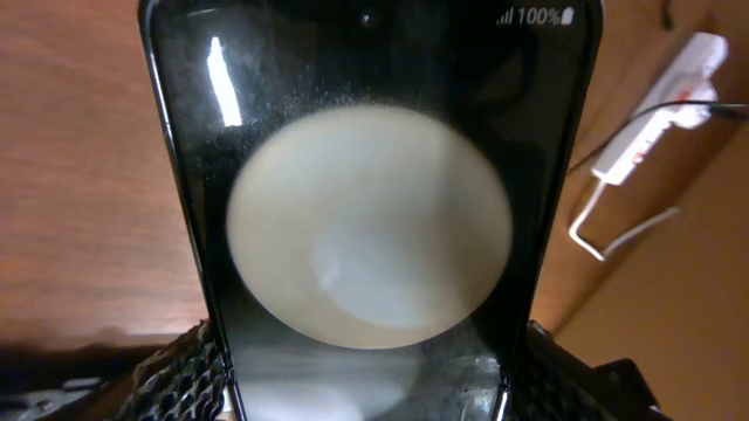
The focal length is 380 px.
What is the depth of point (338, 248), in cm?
7.9
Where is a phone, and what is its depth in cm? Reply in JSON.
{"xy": [480, 63], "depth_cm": 6.5}
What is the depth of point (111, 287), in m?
0.273
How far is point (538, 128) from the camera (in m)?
0.069
